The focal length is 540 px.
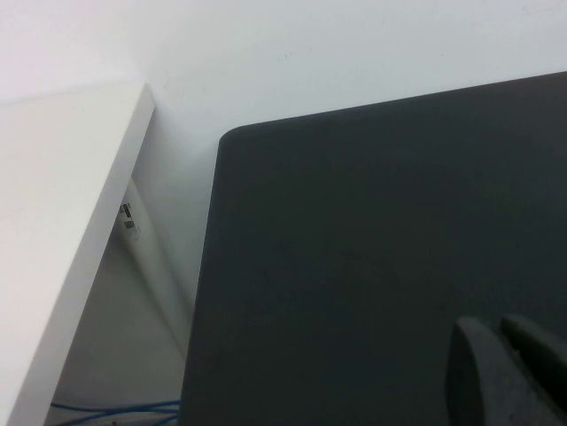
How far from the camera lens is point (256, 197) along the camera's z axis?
52.7 centimetres

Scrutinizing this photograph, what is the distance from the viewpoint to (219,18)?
54.1 cm

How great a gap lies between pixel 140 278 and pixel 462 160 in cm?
43.0

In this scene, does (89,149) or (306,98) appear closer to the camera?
(89,149)

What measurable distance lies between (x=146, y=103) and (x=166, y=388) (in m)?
0.50

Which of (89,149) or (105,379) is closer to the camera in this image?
(89,149)

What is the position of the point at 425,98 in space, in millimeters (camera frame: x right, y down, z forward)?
(158, -136, 612)

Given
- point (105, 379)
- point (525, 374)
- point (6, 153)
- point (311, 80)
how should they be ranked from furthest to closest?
point (105, 379) > point (311, 80) > point (6, 153) > point (525, 374)

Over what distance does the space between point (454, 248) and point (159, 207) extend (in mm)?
387

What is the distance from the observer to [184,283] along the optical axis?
0.77 meters

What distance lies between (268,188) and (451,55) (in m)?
0.24

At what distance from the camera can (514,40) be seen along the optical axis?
568 millimetres

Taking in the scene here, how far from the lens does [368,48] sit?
566 millimetres

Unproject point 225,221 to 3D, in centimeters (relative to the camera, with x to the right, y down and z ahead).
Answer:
(-5.6, 0.3, 50.4)

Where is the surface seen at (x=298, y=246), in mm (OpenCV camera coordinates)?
(11, 24, 468)

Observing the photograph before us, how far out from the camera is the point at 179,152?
63.4cm

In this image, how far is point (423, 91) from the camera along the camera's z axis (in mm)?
601

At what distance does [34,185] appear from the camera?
45.9 cm

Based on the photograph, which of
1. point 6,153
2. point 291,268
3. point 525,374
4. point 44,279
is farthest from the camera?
point 6,153

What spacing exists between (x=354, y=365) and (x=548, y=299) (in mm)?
149

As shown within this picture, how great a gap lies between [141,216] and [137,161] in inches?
2.59

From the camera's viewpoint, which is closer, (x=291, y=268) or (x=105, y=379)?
(x=291, y=268)

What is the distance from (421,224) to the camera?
1.540ft
